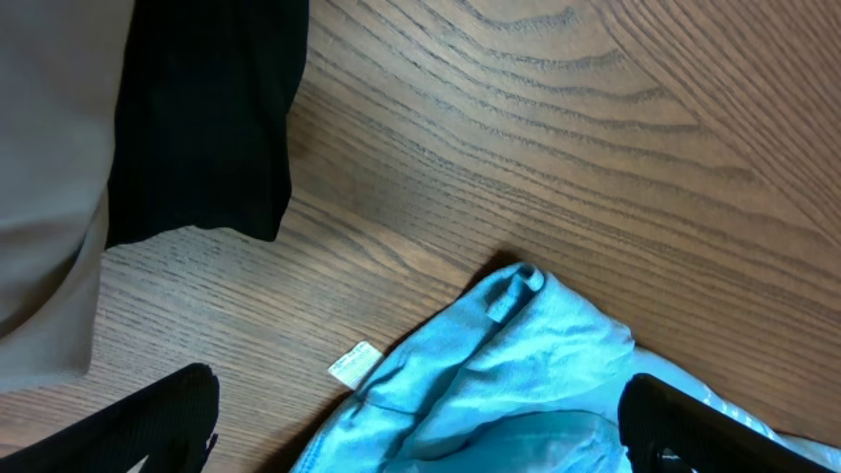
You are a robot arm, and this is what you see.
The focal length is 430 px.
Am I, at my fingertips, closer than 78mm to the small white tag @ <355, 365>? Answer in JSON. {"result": false}
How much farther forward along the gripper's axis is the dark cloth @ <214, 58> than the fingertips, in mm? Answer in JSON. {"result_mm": 40}
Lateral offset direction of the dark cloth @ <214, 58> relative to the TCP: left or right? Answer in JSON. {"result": "left"}
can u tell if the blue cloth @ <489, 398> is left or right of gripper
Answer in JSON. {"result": "right"}
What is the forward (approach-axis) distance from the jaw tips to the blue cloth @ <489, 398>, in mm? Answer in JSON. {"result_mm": 87}
